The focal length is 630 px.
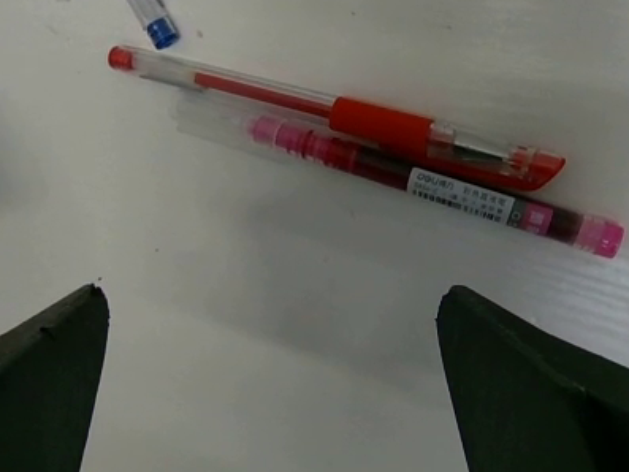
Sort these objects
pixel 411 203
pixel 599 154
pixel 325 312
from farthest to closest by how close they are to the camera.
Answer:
pixel 325 312 → pixel 411 203 → pixel 599 154

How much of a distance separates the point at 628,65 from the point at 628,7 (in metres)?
0.01

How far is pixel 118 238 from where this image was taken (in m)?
0.24

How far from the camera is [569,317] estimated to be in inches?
7.34

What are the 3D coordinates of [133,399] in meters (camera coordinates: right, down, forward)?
(-0.080, 0.073, 0.276)

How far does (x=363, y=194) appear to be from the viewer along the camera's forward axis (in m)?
0.20

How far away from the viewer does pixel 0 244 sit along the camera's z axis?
27.5cm

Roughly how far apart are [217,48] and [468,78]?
0.08m

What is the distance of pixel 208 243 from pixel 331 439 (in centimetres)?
8.8

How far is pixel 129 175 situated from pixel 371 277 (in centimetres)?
9.9

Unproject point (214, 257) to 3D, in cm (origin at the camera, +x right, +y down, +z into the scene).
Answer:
(-3.7, 0.8, 22.9)

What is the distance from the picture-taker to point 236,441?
26.0 cm

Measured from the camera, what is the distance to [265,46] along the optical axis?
19.2cm

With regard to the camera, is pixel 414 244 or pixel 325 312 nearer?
pixel 414 244

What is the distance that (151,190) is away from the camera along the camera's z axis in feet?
0.75

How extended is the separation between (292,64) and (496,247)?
8.3 centimetres

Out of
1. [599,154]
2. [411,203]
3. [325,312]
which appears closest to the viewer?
[599,154]

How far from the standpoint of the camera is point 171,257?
0.24m

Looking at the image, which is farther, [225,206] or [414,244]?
[225,206]

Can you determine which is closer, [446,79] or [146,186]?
[446,79]

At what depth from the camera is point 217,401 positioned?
0.26m

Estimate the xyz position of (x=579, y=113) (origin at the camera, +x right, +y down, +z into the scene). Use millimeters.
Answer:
(69, -32, 165)

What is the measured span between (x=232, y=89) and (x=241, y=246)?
5.6cm
